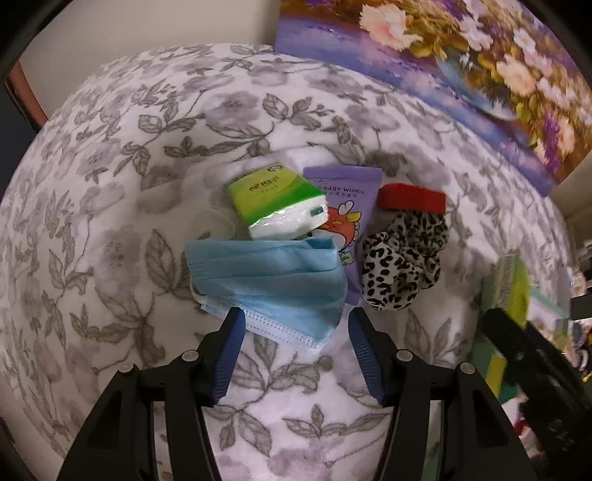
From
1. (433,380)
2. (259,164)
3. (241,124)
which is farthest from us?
(241,124)

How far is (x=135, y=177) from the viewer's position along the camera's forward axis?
0.166 meters

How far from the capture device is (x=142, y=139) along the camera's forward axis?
18.0cm

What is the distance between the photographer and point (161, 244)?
0.154 meters

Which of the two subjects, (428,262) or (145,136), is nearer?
(428,262)

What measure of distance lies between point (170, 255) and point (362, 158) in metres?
0.176

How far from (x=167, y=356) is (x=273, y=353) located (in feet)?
0.257

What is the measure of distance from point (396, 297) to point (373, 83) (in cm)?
28.9

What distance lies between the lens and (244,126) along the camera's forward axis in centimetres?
19.2

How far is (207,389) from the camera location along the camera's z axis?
63mm

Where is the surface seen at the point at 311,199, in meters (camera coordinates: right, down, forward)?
(0.009, -0.030, 0.122)

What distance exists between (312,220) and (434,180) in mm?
153

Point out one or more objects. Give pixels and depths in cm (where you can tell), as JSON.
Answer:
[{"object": "flowered blanket", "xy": [110, 222], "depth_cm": 15.3}, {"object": "purple baby wipes pack", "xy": [347, 200], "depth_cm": 14.9}, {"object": "blue face mask", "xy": [266, 278], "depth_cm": 11.7}, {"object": "red band", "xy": [410, 198]}, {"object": "small green tissue pack", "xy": [277, 204], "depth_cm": 12.1}]

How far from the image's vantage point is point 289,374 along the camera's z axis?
13.9cm

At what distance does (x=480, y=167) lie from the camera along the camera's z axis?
217 millimetres

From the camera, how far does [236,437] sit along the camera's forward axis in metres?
0.121

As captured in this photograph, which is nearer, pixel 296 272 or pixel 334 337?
pixel 296 272

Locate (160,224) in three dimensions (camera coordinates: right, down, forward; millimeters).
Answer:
(-108, -24, 158)
